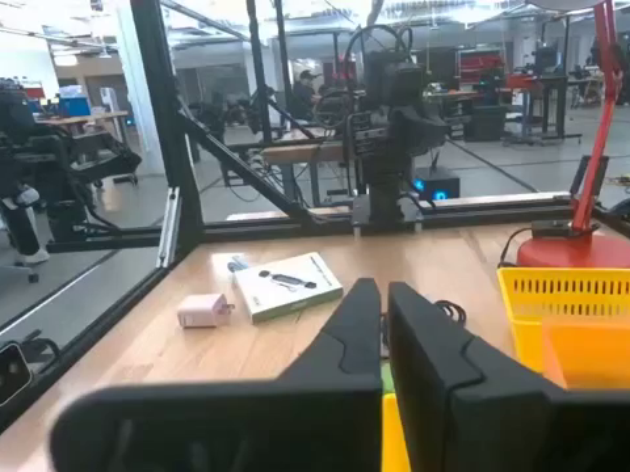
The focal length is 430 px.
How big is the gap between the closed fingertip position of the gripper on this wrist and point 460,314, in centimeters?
37.6

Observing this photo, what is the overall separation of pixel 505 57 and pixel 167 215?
4626 mm

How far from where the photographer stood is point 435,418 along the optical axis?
6.5 cm

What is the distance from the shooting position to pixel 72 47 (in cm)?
445.7

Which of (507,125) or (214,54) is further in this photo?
(507,125)

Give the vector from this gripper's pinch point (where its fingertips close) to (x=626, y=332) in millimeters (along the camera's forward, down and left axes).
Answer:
(202, 57, -223)

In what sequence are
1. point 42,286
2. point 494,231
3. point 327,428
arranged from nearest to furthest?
point 327,428 < point 494,231 < point 42,286

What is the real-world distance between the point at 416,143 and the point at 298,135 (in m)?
1.777

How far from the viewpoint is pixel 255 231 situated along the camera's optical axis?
79.0cm

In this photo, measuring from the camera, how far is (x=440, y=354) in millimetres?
65

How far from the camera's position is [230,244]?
2.590 ft

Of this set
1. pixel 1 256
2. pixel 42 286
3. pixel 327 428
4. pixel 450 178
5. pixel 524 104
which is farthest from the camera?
pixel 524 104

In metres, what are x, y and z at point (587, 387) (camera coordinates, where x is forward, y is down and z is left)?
(0.329, 0.124, -0.223)

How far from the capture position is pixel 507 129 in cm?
486.4

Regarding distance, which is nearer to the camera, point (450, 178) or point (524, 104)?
point (450, 178)

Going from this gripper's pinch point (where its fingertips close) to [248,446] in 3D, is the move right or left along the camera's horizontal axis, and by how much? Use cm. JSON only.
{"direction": "left", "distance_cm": 2.6}

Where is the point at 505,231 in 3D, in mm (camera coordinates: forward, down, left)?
(693, -8, -322)

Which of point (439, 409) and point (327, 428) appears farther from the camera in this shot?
point (439, 409)

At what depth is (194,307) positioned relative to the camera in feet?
1.641

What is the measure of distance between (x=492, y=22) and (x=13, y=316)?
15.624ft

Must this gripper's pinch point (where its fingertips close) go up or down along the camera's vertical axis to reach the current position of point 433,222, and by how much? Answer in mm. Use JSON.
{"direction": "up", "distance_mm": 43}

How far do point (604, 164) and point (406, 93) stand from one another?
0.279 meters

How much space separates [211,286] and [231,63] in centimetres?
394.0

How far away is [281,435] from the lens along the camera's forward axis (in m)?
0.037

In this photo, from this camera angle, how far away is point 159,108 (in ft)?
2.404

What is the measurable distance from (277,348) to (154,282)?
28.6 cm

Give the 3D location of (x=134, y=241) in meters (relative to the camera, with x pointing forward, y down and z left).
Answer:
(0.826, 0.011, 0.334)
